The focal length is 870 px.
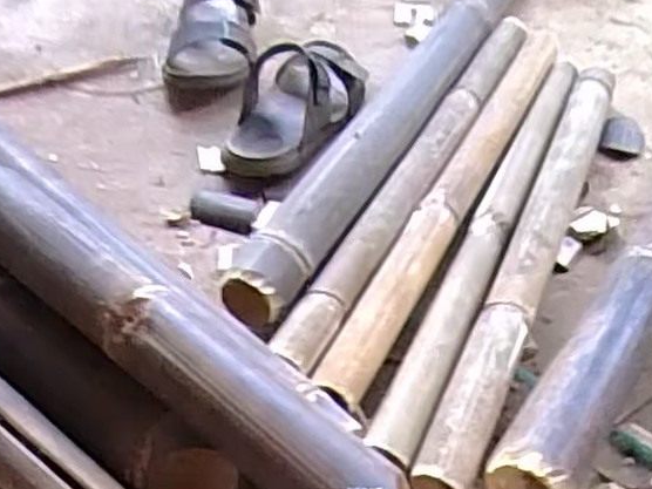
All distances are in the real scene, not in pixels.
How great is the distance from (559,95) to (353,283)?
416mm

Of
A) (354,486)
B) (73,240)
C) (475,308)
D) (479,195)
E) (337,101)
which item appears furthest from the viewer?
(337,101)

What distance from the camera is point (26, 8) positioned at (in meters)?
1.109

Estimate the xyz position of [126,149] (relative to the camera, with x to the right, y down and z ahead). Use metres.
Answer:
(-0.215, -0.101, 0.946)

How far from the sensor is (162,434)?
60.6 cm

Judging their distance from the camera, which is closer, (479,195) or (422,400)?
(422,400)

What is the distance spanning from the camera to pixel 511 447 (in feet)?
2.054

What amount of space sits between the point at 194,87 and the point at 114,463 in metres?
0.518

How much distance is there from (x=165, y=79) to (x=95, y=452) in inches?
20.56

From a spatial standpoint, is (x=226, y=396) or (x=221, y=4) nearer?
(x=226, y=396)

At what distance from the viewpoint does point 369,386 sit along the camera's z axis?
0.695m

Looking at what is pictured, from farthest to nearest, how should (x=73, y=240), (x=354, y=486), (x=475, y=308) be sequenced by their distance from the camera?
1. (x=475, y=308)
2. (x=73, y=240)
3. (x=354, y=486)

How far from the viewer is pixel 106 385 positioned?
63.0 cm

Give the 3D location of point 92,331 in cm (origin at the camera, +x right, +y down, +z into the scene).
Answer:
(-17.2, 6.4, 64.0)

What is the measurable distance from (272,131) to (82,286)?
365 millimetres

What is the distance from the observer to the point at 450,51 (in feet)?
3.421

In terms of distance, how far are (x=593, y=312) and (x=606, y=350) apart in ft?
0.137

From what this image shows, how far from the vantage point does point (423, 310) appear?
784 mm

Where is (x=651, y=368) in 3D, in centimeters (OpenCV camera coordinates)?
(29.0, 11.1, 76.7)

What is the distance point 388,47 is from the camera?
3.651 feet

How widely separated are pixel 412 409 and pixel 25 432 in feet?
0.948

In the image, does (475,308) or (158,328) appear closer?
(158,328)

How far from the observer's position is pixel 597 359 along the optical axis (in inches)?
27.08
